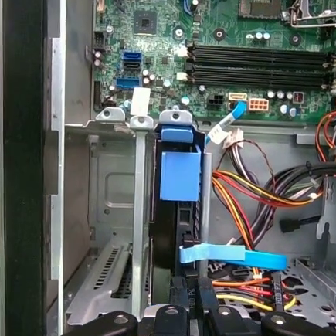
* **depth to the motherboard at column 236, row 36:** 30 cm.
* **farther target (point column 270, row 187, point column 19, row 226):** Point column 270, row 187.
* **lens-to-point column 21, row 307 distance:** 15 cm.
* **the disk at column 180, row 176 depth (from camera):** 16 cm.
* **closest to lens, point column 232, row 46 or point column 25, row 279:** Point column 25, row 279.
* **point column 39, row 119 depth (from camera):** 15 cm.
